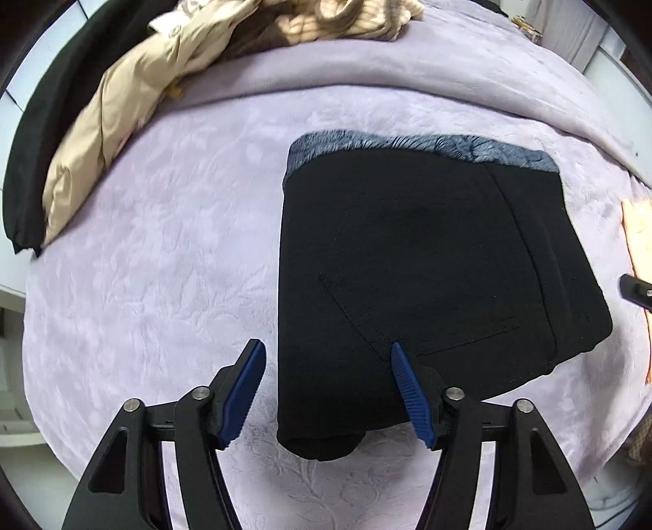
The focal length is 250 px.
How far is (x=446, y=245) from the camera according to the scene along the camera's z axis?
0.447 ft

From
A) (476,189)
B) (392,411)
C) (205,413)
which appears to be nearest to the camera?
(205,413)

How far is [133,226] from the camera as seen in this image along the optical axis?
21.3 cm

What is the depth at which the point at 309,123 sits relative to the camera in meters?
0.231

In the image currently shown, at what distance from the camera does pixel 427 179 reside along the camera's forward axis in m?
0.152

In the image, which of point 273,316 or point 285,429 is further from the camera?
point 273,316

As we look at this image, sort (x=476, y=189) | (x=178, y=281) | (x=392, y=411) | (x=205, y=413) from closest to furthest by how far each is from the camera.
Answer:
(x=205, y=413) → (x=392, y=411) → (x=476, y=189) → (x=178, y=281)

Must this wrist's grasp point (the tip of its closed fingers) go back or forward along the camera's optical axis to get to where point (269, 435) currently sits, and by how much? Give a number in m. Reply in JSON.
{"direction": "forward", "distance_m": 0.032}

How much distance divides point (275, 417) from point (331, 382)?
0.277ft

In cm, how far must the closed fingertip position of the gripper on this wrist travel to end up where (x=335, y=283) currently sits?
3.2

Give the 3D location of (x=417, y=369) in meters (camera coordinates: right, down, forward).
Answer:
(0.035, 0.036, 0.091)

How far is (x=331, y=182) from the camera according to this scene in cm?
15.7

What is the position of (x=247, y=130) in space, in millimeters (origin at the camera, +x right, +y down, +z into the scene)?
(-89, -161, 234)

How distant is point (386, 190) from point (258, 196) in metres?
0.117

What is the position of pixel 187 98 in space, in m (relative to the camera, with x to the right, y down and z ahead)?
(-0.199, -0.251, 0.249)

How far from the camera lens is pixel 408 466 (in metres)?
0.148

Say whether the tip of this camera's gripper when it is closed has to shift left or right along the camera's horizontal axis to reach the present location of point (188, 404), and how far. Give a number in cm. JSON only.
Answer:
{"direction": "left", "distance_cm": 4.5}

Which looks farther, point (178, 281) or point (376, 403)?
point (178, 281)

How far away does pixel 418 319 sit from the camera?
0.407 ft

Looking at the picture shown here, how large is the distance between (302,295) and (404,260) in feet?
0.192

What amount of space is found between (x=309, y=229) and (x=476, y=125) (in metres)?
0.250

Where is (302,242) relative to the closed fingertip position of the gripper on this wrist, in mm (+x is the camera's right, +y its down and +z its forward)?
(-15, -55, 15)

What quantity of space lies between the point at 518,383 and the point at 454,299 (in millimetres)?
69

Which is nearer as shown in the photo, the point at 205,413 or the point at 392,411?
the point at 205,413

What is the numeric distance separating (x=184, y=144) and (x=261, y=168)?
0.121m

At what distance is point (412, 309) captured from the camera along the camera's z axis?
0.413 ft

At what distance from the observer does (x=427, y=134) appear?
0.220 meters
